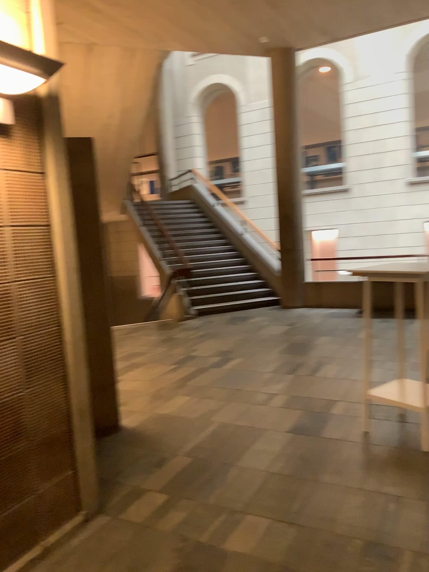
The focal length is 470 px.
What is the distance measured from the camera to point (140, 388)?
4.70 metres

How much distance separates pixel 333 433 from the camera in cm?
340

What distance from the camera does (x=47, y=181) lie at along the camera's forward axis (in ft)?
7.66

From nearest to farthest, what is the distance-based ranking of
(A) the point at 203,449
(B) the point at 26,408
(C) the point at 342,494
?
(B) the point at 26,408 → (C) the point at 342,494 → (A) the point at 203,449

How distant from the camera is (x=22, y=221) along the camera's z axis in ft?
7.25

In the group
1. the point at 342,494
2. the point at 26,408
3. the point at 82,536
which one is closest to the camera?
the point at 26,408

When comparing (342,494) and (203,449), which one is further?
(203,449)

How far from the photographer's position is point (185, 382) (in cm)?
482

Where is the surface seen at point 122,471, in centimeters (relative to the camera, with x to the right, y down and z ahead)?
(-59, 119, 303)

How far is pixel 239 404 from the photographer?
4.10m

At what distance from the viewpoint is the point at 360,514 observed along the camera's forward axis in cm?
243

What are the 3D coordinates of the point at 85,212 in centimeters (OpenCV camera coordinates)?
(-95, -52, 345)

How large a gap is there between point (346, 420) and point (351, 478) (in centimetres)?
86

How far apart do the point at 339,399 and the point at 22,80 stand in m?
3.33

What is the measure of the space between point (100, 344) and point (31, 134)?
1845mm

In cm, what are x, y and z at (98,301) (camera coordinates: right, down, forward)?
(-90, 13, 364)

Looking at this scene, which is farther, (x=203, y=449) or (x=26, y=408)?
(x=203, y=449)

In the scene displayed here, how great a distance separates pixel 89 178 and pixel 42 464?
2090 mm

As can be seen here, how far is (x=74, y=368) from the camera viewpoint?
96.3 inches

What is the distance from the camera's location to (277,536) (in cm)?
229

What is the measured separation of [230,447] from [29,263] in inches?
74.5

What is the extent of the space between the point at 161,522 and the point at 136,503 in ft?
0.84
